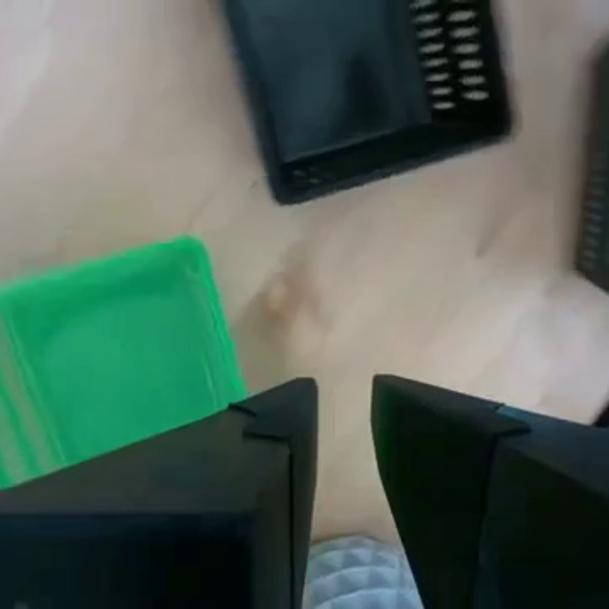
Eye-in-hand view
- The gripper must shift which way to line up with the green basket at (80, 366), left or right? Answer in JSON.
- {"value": "left"}
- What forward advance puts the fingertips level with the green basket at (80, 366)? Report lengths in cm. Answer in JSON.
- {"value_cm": 16.9}
